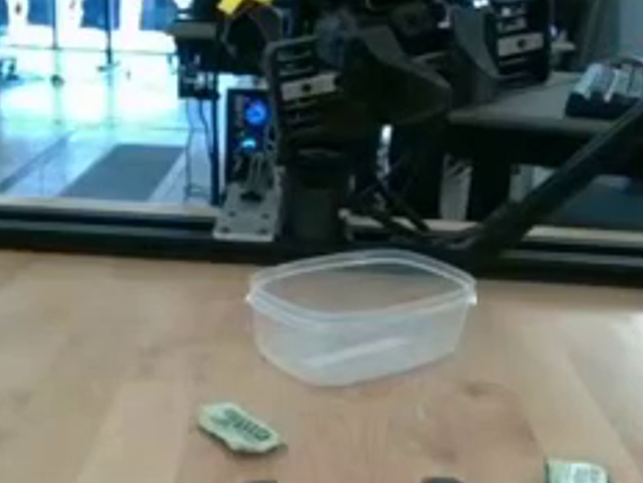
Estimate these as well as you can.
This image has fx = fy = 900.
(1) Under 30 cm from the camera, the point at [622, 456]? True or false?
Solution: False.
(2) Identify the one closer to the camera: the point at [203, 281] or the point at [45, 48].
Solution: point at [203, 281]
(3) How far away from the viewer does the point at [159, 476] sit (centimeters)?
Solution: 42.6
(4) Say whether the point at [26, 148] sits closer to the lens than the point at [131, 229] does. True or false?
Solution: False.
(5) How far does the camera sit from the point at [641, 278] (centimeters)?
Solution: 78.4
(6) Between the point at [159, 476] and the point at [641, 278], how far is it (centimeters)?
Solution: 50.8
